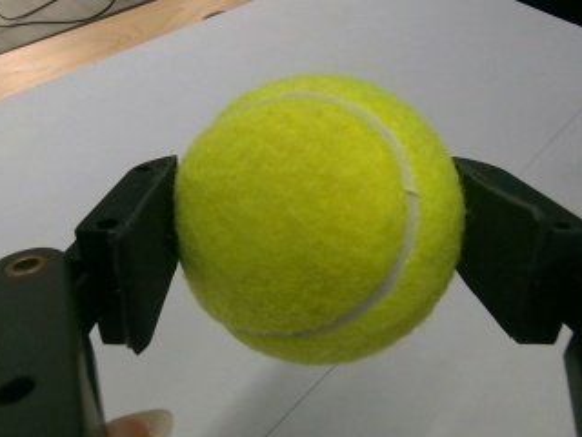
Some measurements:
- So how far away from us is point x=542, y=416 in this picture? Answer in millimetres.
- Close to 179 millimetres.
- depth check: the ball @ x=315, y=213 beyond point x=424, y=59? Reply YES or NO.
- NO
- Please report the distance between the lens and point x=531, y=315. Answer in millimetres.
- Roughly 82 millimetres.
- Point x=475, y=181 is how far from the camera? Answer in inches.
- Its depth is about 3.8 inches.
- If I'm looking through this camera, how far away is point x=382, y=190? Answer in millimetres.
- The camera is 79 millimetres from point x=382, y=190.
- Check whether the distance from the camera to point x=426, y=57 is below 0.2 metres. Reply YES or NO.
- NO
